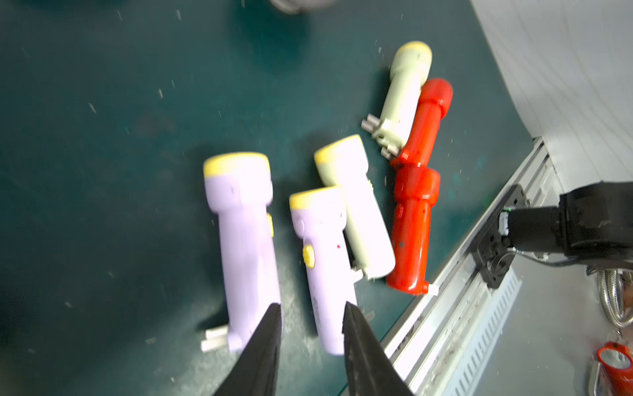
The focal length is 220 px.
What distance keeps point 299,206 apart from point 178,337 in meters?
0.116

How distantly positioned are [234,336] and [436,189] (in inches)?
8.68

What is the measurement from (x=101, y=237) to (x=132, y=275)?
29mm

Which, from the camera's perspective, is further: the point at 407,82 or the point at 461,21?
the point at 461,21

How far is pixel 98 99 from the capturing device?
0.147 m

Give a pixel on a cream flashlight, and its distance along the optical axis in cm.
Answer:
(356, 205), 19.4 cm

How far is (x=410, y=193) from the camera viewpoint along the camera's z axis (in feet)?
0.764

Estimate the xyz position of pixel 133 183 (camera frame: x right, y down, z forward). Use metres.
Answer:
(-0.121, -0.005, 0.149)

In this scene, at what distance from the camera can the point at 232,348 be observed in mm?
143

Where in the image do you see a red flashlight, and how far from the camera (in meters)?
[414, 226], 0.224 meters

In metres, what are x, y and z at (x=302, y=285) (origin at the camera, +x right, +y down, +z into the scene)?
(-0.009, 0.078, 0.194)

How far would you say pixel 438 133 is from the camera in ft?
1.062

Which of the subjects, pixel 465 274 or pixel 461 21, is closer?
pixel 465 274

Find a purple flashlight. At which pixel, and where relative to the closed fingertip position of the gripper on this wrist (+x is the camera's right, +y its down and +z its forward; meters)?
(243, 240), offset (-0.045, -0.021, 0.048)

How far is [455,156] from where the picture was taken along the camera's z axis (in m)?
0.335

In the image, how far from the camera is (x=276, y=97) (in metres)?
0.209

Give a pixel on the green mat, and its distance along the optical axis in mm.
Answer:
(103, 137), 145 mm

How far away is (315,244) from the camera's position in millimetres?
171

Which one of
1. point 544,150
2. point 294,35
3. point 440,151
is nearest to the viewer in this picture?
point 294,35

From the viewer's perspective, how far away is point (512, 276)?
13.82 inches

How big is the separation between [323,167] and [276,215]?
0.187ft
